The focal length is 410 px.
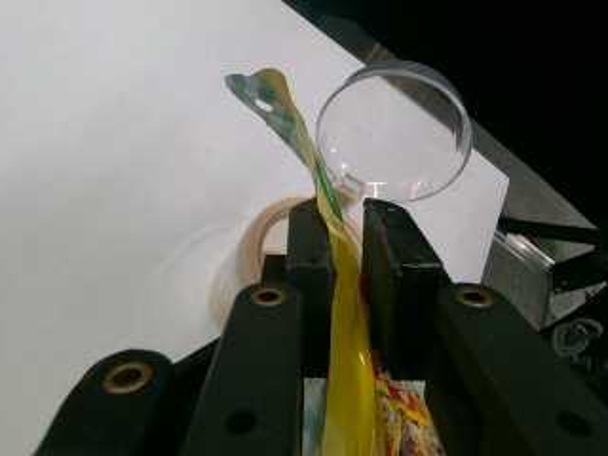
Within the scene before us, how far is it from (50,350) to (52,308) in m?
0.025

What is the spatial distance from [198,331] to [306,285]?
0.721 ft

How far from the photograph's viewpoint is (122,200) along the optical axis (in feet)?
0.967

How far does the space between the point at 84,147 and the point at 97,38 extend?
106 mm

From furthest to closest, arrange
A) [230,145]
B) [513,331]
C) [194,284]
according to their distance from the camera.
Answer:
[230,145] > [194,284] > [513,331]

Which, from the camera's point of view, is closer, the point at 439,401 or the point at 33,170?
the point at 439,401

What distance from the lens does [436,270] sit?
0.080 meters

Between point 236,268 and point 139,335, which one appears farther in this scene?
point 139,335

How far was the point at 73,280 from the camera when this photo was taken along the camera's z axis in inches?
10.33

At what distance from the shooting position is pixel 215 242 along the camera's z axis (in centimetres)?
31.0

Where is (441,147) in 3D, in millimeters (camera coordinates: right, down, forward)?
(70, -41, 209)

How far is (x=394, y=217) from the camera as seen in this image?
0.099m

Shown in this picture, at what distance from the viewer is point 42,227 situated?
267mm

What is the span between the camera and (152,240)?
0.292 metres

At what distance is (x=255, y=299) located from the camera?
74 mm

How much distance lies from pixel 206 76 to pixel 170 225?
0.147 meters

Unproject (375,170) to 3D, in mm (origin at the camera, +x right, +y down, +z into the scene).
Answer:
(41, -33, 236)

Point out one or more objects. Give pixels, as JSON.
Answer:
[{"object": "clear round lid", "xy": [396, 130]}]
